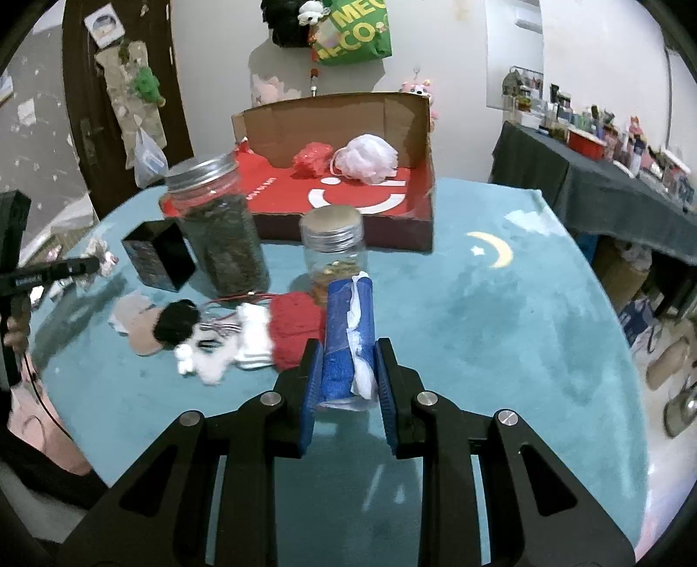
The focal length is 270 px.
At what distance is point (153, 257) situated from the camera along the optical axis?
212 mm

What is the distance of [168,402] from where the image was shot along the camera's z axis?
149 mm

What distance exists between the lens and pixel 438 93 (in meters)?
0.95

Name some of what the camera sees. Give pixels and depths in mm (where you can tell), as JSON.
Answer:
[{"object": "tall dark-filled glass jar", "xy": [222, 236]}, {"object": "white mesh puff", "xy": [368, 159]}, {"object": "red liner", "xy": [349, 196], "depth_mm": 360}, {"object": "rolled blue-and-white cloth", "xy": [349, 332], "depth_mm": 119}, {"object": "red pompom", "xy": [312, 159], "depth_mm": 399}]

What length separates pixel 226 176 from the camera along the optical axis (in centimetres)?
15.7

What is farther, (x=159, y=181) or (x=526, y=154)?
(x=159, y=181)

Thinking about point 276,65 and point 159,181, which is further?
point 159,181

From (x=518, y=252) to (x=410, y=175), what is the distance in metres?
0.23

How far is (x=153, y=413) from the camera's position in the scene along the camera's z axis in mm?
140

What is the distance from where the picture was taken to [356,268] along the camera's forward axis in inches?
7.09

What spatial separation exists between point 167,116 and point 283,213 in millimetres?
1607

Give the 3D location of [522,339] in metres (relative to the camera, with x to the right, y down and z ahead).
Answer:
(0.133, 0.046, 0.167)

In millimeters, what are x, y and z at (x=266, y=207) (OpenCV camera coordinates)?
(-111, -98, 355)

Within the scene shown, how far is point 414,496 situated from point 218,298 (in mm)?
216

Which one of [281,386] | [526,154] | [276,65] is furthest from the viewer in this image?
[276,65]

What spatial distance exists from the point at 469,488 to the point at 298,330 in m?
0.14

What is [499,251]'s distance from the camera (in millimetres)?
251

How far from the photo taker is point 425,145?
401 millimetres
